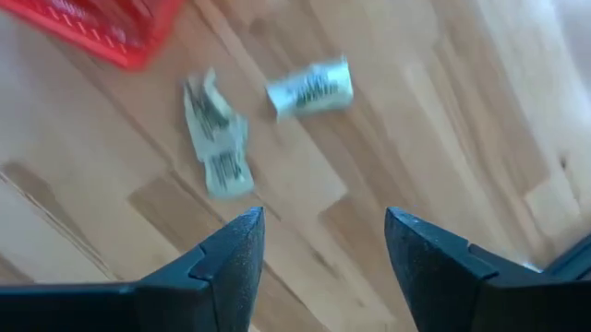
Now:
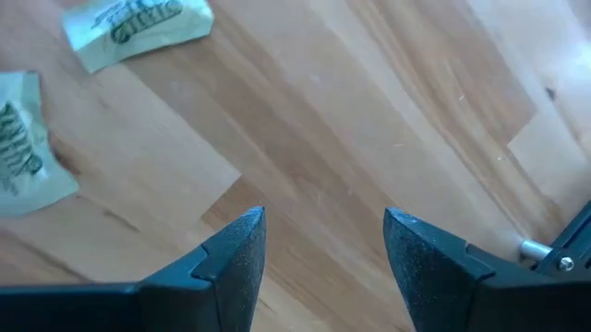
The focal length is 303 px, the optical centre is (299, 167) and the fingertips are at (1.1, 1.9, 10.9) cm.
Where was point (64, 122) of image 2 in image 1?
[256, 150]
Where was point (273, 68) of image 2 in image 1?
[381, 128]
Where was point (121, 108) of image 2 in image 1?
[290, 145]
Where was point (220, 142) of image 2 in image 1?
[340, 170]
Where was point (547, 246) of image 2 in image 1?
[540, 269]
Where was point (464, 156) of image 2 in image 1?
[492, 199]
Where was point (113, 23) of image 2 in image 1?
[299, 94]
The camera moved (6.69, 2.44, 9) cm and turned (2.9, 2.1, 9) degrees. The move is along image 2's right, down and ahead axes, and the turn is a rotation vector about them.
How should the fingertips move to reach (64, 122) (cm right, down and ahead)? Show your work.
Same point in image 1: (256, 150)
Lens distortion: small
Without the rotation = (256, 150) rotated by (-2.9, -2.1, -9) degrees = (244, 173)
Disparity in x = 244 - 64 = 180 px
Pixels from centre = 244 - 299 = -55 px
Depth = (focal length × move right - pixels from centre × move ahead) / disparity = (303 × 6.69 - (-55) × 9) / 180 = (2027.07 - (-495)) / 180 = 2522.07 / 180 = 14.0 cm
Right of the camera ≈ -11.1 cm
Down from the camera ≈ -2.1 cm
Offset = (right, down, depth) - fingertips = (-11.1, -2.1, 14.0) - (1.1, 1.9, 10.9) = (-12.2, -4.0, 3.1) cm
Is that point where the fingertips would close? no
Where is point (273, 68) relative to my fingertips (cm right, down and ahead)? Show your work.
Same point in image 1: (381, 128)
Lens distortion: small
Without the rotation = (381, 128) rotated by (-2.9, -2.1, -9) degrees = (363, 132)
Disparity in x = 363 - 273 = 90 px
Pixels from centre = 363 - 299 = 64 px
Depth = (focal length × move right - pixels from centre × move ahead) / disparity = (303 × 6.69 - 64 × 9) / 90 = (2027.07 - 576) / 90 = 1451.07 / 90 = 16.1 cm
Right of the camera = (x - centre x) × depth / focal length = (273 - 299) × 16.1 / 303 = -1.4 cm
Down from the camera = (y - centre y) × depth / focal length = (68 - 167) × 16.1 / 303 = -5.3 cm
Offset = (right, down, depth) - fingertips = (-1.4, -5.3, 16.1) - (1.1, 1.9, 10.9) = (-2.5, -7.2, 5.2) cm
Is that point where the fingertips would close? no
